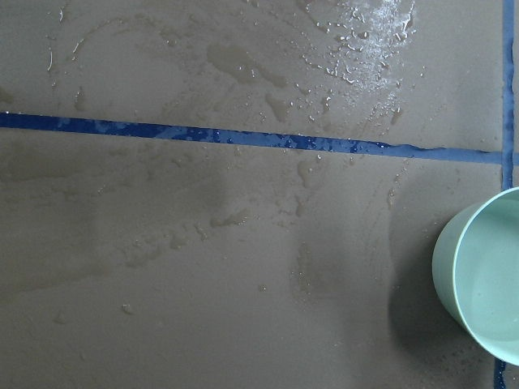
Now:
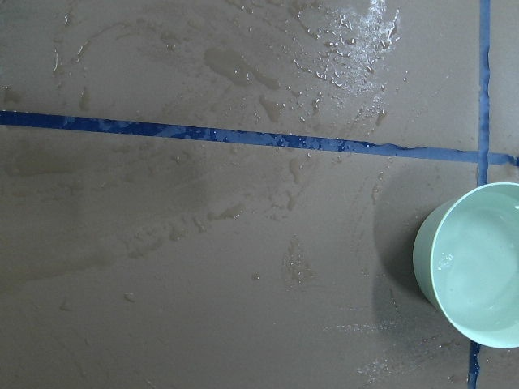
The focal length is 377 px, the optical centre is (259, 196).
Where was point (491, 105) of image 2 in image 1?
[515, 102]
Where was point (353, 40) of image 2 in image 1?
[366, 34]
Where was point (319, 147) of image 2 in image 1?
[330, 149]
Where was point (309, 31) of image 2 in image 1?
[318, 24]
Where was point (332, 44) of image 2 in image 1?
[343, 38]
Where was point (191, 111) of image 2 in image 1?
[193, 111]
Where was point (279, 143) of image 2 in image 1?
[287, 145]
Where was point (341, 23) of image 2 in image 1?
[353, 15]
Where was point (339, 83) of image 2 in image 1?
[351, 80]
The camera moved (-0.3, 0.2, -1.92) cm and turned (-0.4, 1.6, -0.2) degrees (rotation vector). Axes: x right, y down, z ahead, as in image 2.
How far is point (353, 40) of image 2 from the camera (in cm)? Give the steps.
In image 1: (366, 34)
Lens distortion: small
Corrected for the turn = (366, 34) rotated by (0.4, -1.6, 0.2) degrees = (356, 32)
Parallax in y = 32 − 40 = -8 px, too small to triangulate
Depth by eye ≈ 30.7 cm
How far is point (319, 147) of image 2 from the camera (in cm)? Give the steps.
In image 1: (330, 149)
Lens distortion: small
Corrected for the turn = (330, 149) rotated by (0.4, -1.6, 0.2) degrees = (319, 147)
Parallax in x = 319 − 319 = 0 px, too small to triangulate
Depth by eye ≈ 30.0 cm
